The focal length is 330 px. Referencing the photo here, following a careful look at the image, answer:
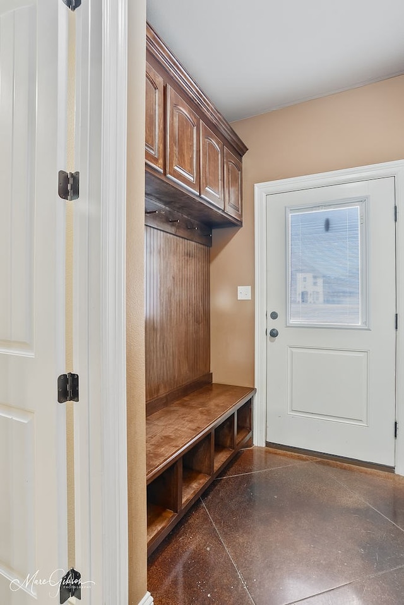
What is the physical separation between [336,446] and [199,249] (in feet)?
6.10

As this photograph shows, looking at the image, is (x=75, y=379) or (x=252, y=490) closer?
(x=75, y=379)

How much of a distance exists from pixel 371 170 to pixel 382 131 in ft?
0.96

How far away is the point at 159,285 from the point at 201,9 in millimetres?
1564

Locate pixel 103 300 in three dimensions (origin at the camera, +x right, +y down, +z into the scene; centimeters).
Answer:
(-30, 0, 101)

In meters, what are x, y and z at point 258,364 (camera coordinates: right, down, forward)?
(0.46, 0.50, 2.70)

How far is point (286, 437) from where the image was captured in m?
2.62

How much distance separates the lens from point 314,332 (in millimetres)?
2523

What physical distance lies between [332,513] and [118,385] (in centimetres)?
155

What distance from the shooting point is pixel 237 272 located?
9.24 feet

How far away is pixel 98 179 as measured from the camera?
997mm

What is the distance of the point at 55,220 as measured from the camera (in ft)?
3.34

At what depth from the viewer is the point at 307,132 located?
2559 millimetres

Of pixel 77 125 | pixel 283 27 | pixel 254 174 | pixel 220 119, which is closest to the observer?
pixel 77 125

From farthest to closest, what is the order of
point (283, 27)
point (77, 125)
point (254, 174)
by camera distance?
1. point (254, 174)
2. point (283, 27)
3. point (77, 125)

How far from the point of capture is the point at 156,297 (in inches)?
87.3

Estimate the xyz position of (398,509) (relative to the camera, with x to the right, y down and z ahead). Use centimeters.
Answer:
(111, 117, 186)

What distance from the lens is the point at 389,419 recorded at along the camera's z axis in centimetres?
231

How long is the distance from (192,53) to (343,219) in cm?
151

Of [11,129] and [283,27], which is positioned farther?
[283,27]

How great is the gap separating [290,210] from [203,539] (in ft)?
7.31

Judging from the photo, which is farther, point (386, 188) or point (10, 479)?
point (386, 188)

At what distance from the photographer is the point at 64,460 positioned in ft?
3.40
